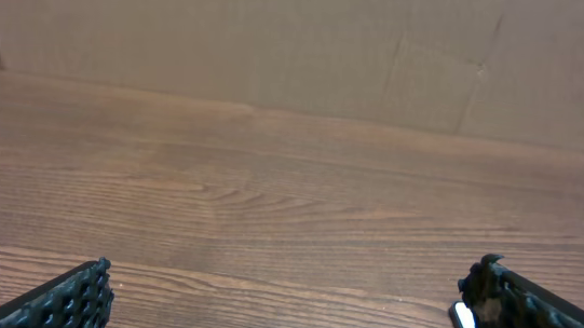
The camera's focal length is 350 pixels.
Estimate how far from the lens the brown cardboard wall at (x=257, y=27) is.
about 55.8 cm

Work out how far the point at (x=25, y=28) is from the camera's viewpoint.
about 56.3 cm

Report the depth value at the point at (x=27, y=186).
about 35.6 cm

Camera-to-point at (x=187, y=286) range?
about 28.6 cm

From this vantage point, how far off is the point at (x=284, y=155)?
about 48.5 cm

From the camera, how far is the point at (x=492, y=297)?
about 9.1 cm

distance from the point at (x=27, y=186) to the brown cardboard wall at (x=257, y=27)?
about 38.6 cm

